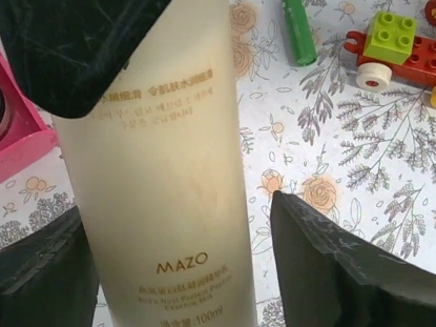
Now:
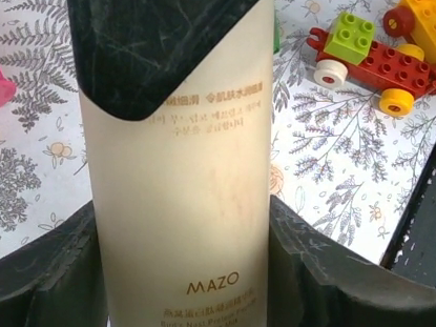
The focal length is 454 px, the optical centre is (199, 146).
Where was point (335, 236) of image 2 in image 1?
[398, 246]
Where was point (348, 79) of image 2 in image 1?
[393, 79]
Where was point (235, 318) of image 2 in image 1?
moved
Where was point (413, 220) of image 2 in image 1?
out of view
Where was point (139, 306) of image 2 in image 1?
moved
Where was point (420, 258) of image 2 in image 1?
out of view
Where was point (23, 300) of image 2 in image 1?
on the gripper
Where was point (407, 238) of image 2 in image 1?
out of view
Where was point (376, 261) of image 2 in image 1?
out of view
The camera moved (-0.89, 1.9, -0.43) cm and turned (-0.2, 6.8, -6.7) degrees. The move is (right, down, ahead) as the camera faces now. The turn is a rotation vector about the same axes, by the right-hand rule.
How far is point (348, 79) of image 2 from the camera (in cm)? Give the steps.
Match in image 1: (393, 79)
Lens distortion: small
With the camera's turn undone = (393, 79) rotated by (0.2, -6.8, 6.7) degrees = (338, 99)
Disparity in y = 99 - 79 = 20 px
Pixels from centre = 99 - 146 = -47 px
Depth = (focal length * move down - pixels from centre * move ahead) / disparity = (454 * 1.9 - (-47) * (-0.43)) / 20 = (862.6 - 20.21) / 20 = 842.39 / 20 = 42.1 cm
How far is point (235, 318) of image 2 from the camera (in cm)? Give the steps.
Match in image 1: it moved, so can't triangulate
Depth: about 10.6 cm
